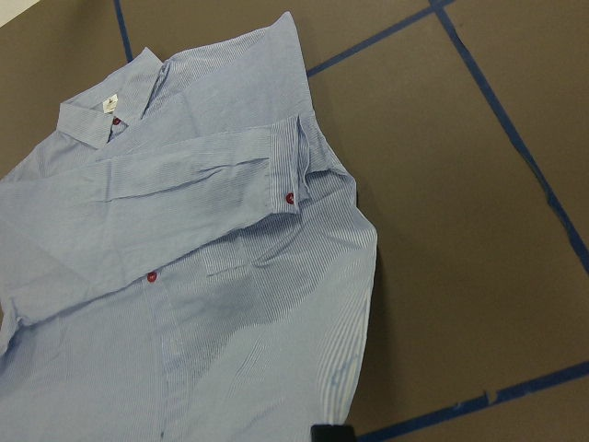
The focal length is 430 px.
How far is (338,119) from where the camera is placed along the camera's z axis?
49.5cm

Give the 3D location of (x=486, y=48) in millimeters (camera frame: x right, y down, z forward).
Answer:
(206, -185, 458)

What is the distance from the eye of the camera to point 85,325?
1.756ft

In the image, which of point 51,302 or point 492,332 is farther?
point 51,302

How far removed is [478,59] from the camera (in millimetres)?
458

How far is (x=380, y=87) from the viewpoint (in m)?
0.49

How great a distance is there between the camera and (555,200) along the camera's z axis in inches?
15.71

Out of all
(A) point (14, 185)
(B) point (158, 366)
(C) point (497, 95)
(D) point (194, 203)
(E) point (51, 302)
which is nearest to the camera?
(C) point (497, 95)

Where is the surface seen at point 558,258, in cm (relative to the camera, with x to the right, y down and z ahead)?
(23.9, 3.5, 38.6)

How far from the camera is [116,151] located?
1.922 feet

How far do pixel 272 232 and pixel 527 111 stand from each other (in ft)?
0.96

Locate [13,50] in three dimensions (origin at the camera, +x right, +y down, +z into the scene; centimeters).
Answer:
(-48.8, -29.3, 73.2)

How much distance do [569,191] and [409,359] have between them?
21.7 cm

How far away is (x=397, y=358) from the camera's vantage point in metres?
0.41

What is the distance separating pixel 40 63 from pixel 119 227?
357 mm

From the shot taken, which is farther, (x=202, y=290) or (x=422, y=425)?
(x=202, y=290)

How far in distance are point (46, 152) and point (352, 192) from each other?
472 millimetres

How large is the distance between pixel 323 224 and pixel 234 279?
12.0cm

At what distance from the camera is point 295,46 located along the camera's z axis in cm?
52.9

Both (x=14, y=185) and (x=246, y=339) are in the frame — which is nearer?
(x=246, y=339)

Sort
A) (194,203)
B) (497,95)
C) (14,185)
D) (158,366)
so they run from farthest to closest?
(14,185)
(194,203)
(158,366)
(497,95)

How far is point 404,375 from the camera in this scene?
0.40 metres

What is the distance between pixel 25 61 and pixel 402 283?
0.71m
